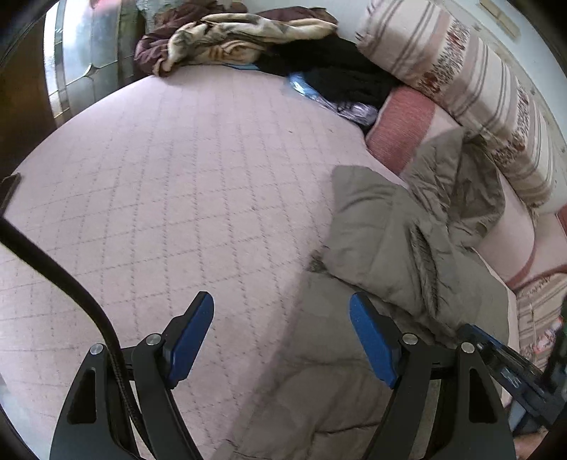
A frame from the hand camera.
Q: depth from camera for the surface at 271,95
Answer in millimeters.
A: 395
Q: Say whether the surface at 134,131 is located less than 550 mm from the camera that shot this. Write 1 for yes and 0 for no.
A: 1
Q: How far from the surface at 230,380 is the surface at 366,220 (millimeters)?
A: 204
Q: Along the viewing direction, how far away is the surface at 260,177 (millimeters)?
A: 277
